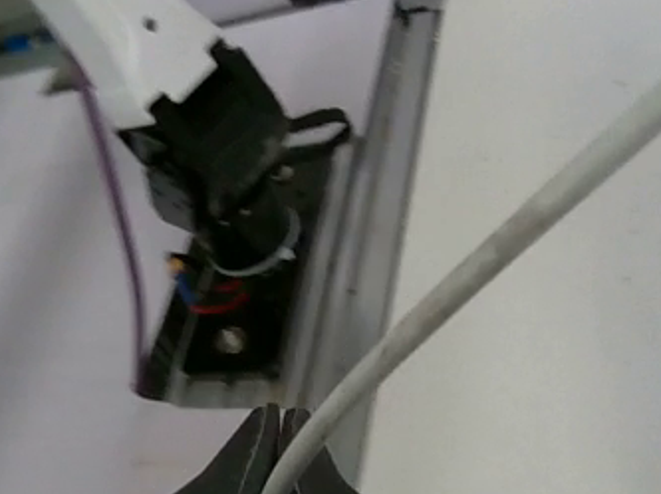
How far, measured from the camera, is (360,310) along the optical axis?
48.9 cm

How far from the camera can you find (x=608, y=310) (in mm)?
421

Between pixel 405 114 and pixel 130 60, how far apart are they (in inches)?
10.27

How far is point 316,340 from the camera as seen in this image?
48.3 cm

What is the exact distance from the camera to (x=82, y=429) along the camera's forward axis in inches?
19.35

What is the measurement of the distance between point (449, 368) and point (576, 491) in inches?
3.91

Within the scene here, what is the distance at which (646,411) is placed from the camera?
374 mm

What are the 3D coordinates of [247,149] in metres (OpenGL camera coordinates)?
(-0.046, 0.053, -0.440)

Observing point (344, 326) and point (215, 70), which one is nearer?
point (215, 70)

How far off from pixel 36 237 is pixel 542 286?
0.429 meters

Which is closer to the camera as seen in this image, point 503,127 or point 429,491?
point 429,491

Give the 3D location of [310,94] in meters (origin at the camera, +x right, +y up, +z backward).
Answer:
(-0.016, 0.122, -0.652)

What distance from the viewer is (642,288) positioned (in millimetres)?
424

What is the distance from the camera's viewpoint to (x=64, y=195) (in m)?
0.687

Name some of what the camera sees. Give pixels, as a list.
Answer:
- cord [572,191]

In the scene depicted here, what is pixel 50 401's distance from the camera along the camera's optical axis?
519 millimetres

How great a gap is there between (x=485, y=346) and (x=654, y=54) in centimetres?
25.4

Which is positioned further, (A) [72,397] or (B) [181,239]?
(B) [181,239]
